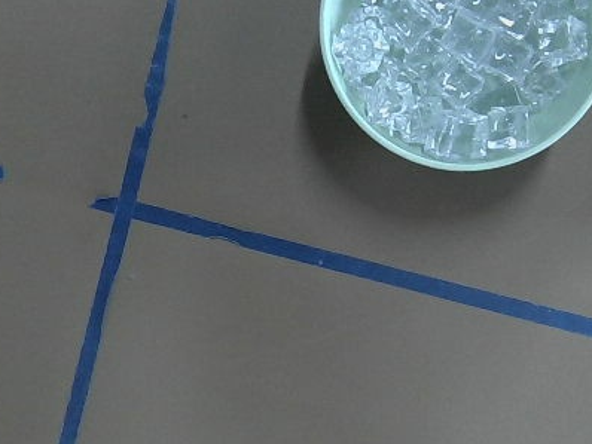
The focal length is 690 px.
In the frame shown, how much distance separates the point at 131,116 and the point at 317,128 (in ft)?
0.339

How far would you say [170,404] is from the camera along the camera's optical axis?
0.387m

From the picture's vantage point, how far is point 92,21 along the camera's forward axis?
39.3cm

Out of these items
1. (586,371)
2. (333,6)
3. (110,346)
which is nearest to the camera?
(333,6)

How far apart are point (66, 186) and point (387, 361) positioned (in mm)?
204

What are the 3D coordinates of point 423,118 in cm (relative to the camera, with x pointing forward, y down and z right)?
(33.6, -5.1, 6.2)

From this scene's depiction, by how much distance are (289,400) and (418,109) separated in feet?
0.568

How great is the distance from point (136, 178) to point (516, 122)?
20.6cm

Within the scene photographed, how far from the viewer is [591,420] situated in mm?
363

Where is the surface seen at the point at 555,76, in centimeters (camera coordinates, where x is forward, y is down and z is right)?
(32.8, -7.0, 12.5)

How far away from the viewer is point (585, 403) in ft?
1.191

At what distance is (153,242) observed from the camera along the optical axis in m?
0.389

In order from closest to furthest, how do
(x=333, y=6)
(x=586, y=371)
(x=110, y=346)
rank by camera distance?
1. (x=333, y=6)
2. (x=586, y=371)
3. (x=110, y=346)

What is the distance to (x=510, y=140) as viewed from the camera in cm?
32.4

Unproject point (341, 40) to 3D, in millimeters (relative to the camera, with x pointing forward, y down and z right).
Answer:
(338, -88, 22)

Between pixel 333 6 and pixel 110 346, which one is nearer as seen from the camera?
pixel 333 6

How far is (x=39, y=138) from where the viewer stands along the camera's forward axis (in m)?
0.396

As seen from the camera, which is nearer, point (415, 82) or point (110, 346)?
point (415, 82)

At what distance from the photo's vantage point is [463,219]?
1.216ft

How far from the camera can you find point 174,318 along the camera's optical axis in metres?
0.387

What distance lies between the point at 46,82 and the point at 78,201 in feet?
0.224

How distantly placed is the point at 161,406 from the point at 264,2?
0.759ft

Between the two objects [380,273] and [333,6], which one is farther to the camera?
[380,273]
